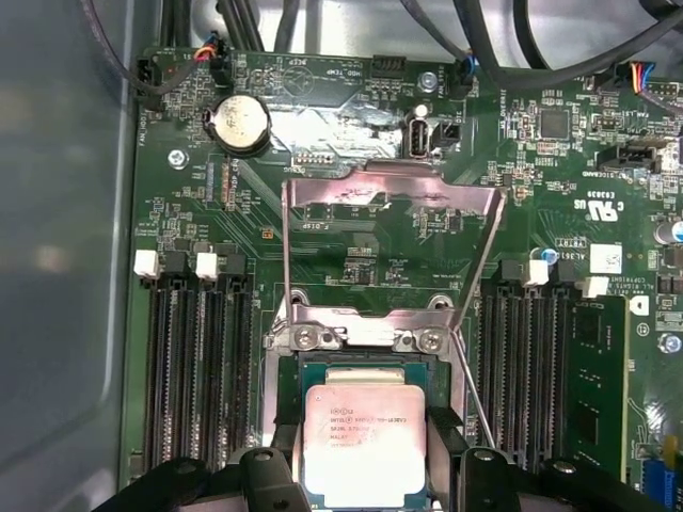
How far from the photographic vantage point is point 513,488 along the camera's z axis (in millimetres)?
92

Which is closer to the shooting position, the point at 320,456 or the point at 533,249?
the point at 320,456

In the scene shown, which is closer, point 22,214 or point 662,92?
point 22,214

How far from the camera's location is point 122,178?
0.511ft

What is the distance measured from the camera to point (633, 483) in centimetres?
16.7

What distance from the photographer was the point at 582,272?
0.552ft

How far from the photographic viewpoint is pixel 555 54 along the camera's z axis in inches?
7.28

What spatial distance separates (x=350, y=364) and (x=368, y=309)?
22 millimetres

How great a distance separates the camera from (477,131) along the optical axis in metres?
0.168

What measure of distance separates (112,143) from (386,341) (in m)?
0.123

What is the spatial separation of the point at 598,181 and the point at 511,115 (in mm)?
44

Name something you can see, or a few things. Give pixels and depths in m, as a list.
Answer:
- green motherboard (511, 181): 0.167 m
- cpu (366, 447): 0.145 m
- socket (352, 338): 0.158 m

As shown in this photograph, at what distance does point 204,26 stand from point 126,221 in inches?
3.61

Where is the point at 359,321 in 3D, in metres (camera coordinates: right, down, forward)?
(0.007, 0.023, 0.160)

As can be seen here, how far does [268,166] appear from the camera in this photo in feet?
0.537

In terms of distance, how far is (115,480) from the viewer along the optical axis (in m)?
0.158

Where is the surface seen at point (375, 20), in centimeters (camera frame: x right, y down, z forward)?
(1.5, -10.4, 18.1)

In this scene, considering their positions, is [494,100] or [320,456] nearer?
[320,456]
